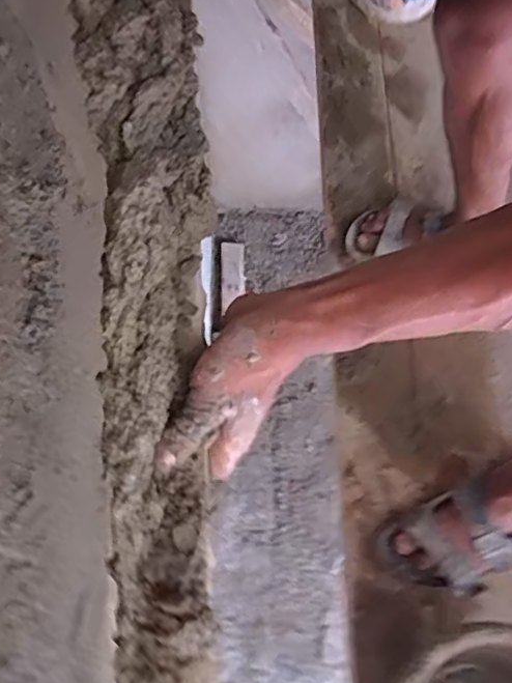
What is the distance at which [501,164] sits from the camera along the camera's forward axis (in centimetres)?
74.1

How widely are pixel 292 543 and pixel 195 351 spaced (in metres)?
2.49

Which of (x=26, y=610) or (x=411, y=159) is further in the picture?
(x=411, y=159)

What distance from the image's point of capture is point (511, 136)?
0.68 metres

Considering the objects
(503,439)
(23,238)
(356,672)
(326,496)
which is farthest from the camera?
(326,496)

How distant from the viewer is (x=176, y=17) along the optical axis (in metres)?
0.36

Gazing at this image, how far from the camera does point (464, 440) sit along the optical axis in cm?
87.6

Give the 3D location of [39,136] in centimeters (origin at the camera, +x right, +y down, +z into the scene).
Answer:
(-18.0, -17.1, 50.5)

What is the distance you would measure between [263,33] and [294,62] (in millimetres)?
210

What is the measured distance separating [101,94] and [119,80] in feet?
0.04

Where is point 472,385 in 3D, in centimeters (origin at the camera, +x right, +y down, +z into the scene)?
(32.2, 6.4, 90.0)

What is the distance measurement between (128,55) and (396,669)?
0.76 m

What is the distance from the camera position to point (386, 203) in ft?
3.29

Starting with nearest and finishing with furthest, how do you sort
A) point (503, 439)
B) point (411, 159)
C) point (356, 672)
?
point (356, 672) < point (503, 439) < point (411, 159)

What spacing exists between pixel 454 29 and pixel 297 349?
411mm

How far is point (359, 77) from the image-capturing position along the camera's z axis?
3.586 ft

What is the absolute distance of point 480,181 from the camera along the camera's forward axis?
78.4 centimetres

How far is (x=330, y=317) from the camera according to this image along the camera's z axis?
364 millimetres

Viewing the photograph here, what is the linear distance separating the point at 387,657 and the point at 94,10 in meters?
0.78

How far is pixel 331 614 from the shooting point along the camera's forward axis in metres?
2.62

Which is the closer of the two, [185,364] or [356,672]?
[185,364]

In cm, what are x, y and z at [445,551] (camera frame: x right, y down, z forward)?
(24.6, 27.1, 79.9)
